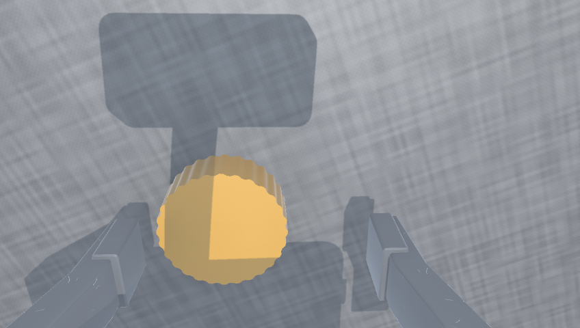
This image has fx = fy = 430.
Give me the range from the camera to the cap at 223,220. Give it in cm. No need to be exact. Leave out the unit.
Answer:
16
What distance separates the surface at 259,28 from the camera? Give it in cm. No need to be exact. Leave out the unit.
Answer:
15
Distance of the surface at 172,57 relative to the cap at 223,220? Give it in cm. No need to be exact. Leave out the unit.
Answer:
6
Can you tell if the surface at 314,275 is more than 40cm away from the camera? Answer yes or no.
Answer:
No
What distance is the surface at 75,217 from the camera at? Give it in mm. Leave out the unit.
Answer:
175
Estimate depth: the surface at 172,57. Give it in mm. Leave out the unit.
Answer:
151
